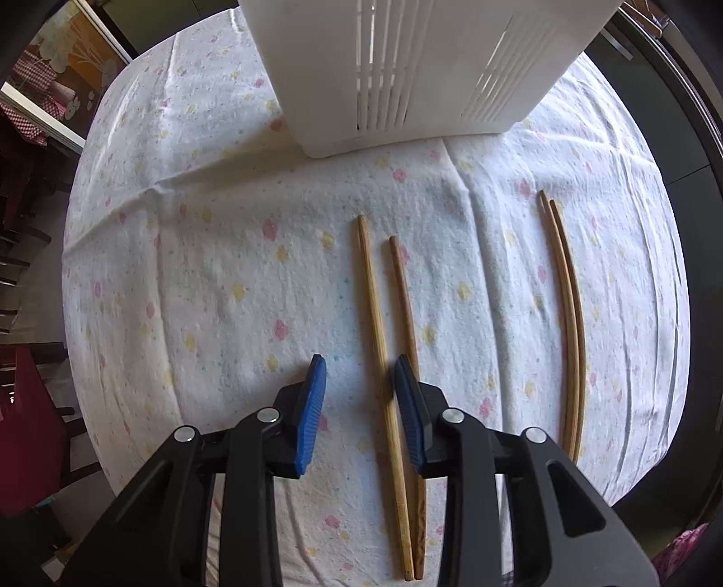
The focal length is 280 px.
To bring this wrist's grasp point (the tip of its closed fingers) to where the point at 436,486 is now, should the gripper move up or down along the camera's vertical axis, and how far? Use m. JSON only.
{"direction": "down", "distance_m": 0.072}

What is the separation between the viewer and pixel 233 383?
0.423 feet

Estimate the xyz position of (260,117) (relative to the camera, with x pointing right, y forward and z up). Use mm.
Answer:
(-61, 139, 111)

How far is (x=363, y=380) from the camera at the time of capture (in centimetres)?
13.0

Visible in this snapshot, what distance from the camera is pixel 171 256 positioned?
0.13 m

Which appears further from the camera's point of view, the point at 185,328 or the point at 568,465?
the point at 185,328

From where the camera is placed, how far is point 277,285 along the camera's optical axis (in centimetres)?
13.2

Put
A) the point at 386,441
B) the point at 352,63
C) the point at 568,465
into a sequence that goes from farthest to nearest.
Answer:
the point at 386,441 → the point at 352,63 → the point at 568,465

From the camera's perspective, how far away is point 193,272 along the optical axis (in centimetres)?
13.3

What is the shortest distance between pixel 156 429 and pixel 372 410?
138 mm

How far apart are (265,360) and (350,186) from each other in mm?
97

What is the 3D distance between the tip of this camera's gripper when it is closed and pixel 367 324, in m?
0.02

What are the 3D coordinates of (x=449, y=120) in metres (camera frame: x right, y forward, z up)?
(0.047, 0.118, 0.091)

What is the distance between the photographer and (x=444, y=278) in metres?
0.13

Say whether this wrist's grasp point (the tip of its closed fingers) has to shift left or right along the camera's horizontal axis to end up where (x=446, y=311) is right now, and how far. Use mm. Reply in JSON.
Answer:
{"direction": "right", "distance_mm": 43}

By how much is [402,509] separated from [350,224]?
0.16m

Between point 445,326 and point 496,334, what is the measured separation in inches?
1.15

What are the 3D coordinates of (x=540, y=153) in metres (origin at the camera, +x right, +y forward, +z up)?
(0.120, 0.137, 0.094)

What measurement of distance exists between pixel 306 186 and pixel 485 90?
0.335ft

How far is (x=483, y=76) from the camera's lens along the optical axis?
82mm

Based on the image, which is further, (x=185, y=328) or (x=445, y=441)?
(x=185, y=328)

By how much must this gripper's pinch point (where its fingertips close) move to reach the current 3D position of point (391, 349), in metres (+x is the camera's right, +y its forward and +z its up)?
(0.016, 0.000, 0.009)

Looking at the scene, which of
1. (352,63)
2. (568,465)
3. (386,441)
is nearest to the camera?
(568,465)

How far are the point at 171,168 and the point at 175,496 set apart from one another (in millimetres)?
180

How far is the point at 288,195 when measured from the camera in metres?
0.13

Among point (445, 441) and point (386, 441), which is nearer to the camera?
point (445, 441)

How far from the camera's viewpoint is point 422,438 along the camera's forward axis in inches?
2.75
